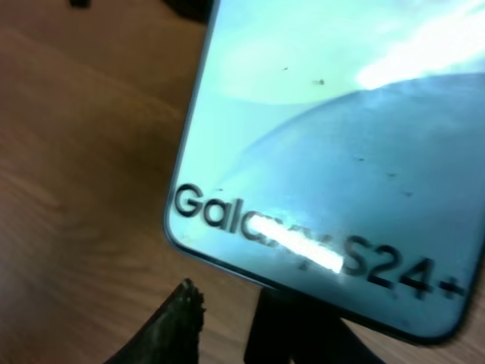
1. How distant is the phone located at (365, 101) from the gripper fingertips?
It's 2.5 in.
